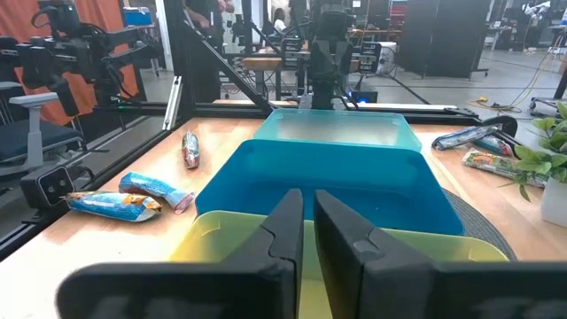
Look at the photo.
Sweeping left in the camera image, does the gripper travel toward or away from the potted plant?

Away from

Gripper's trailing side when heading for the potted plant, camera view: right or left?

Left

